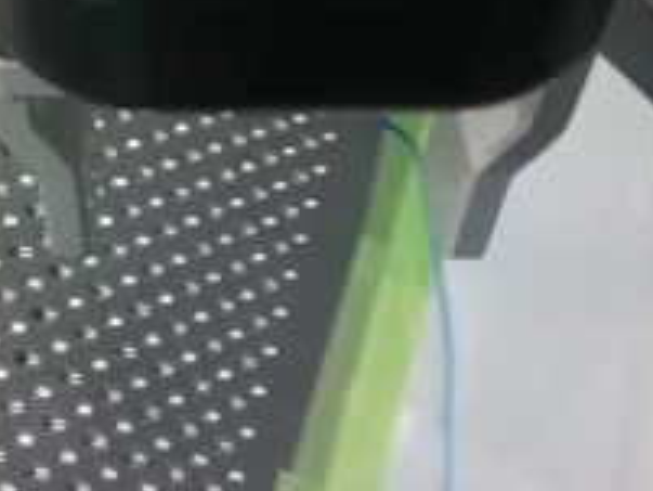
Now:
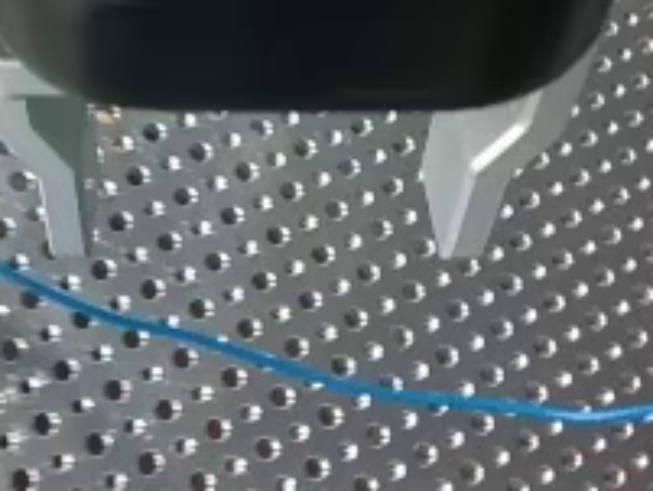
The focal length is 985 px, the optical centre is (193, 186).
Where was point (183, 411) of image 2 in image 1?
out of view
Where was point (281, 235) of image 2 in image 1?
out of view
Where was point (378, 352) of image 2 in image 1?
out of view
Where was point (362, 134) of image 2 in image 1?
out of view
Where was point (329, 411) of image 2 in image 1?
out of view
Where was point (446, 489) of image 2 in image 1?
out of view
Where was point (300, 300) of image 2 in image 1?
out of view
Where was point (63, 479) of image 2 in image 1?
out of view
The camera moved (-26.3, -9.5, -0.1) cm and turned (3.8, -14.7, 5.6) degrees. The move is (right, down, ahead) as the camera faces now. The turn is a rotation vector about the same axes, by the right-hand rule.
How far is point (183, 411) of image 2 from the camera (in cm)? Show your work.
Match in image 1: out of view, so can't triangulate
Depth ≈ 36.0 cm
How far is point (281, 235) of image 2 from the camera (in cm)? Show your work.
Match in image 1: out of view, so can't triangulate
Depth ≈ 39.2 cm
